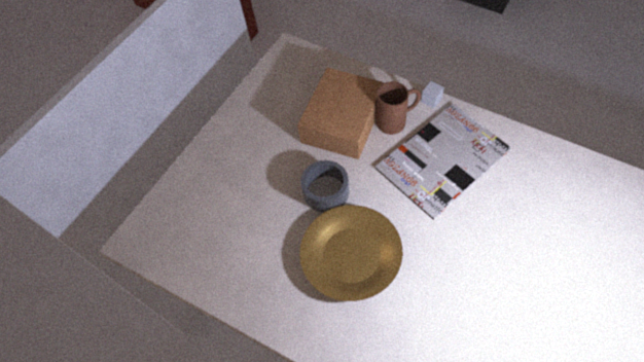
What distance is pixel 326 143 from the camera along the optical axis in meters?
1.056

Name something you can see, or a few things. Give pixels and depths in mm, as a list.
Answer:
- block (432, 95): 1089 mm
- mug (394, 114): 1029 mm
- plate (351, 253): 951 mm

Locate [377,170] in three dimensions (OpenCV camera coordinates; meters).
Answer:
(0.117, -0.023, 1.045)

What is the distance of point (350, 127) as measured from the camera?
1.025 m

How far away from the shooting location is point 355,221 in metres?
0.979

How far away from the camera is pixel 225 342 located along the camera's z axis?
180.1 centimetres

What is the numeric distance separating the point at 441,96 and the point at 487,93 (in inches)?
50.69

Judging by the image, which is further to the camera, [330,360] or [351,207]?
[351,207]

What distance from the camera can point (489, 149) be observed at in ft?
3.406

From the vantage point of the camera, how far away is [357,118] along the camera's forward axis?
1.035 meters

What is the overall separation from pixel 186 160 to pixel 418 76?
60.90 inches

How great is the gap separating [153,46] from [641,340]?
1111mm

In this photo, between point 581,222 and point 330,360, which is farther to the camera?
point 581,222

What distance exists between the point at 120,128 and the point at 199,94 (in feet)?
0.817

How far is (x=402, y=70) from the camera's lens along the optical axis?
2.393m

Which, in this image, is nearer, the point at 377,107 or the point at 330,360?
the point at 330,360

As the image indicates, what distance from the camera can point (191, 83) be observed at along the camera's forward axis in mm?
1260

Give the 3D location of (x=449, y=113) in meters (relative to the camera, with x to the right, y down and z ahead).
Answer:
(0.285, -0.151, 1.094)
